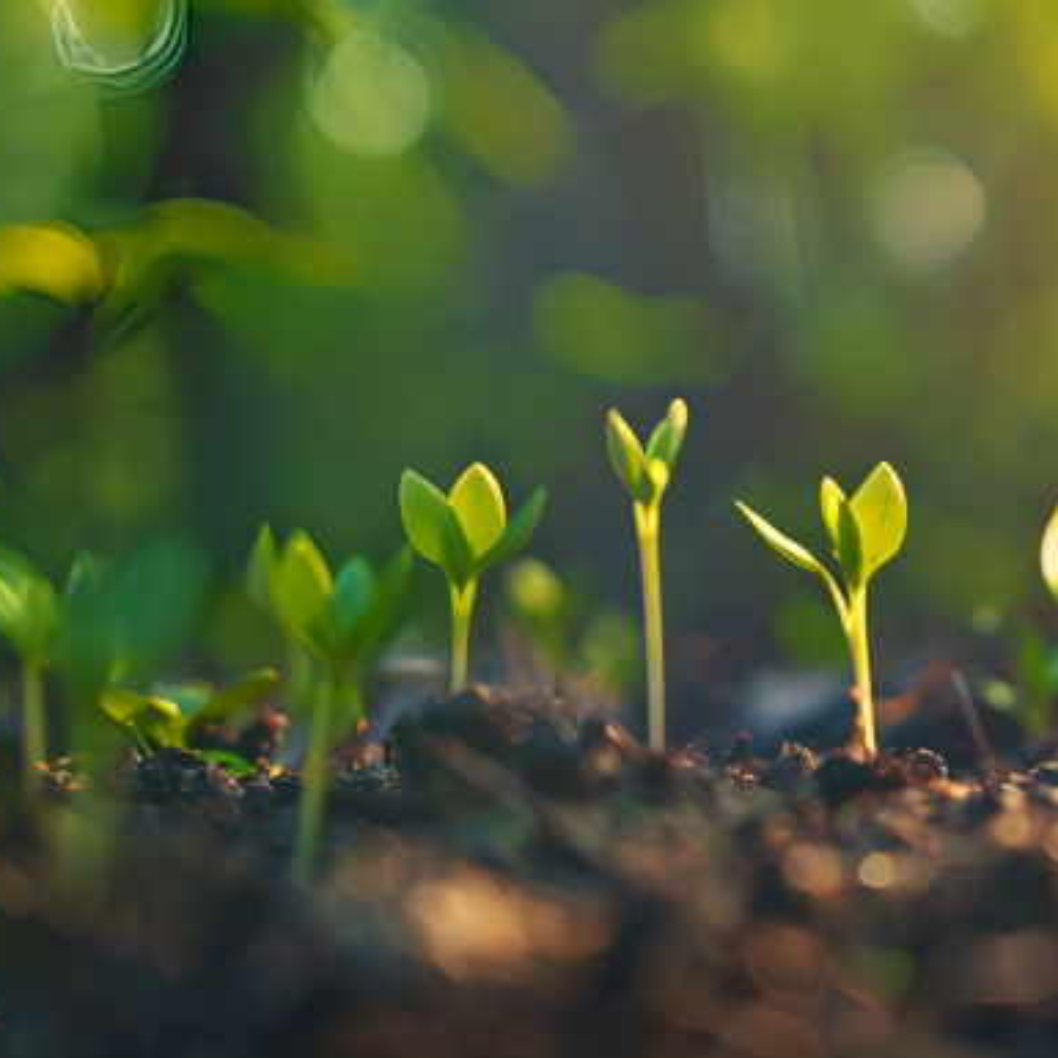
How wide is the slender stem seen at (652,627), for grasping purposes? Approx. 0.3 centimetres
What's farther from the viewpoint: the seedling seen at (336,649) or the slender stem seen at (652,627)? The slender stem
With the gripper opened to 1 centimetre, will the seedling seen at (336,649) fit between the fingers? No
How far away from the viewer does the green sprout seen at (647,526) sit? Approx. 19.4 centimetres
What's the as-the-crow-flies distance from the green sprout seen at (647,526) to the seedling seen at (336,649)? Approx. 6.4 centimetres
